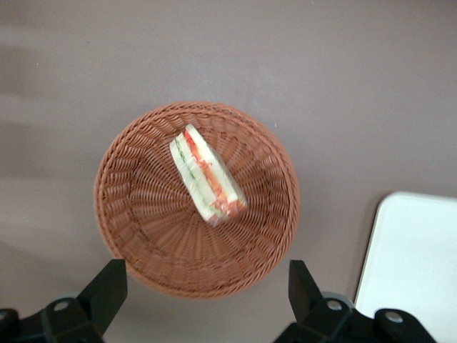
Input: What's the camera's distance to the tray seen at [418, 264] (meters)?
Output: 0.471 meters.
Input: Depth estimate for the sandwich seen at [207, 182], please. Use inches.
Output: 13.0 inches.
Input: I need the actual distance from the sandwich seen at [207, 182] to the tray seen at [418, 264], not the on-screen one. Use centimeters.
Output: 40.3 centimeters.
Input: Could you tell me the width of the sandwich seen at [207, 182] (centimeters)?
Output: 5.4 centimeters.
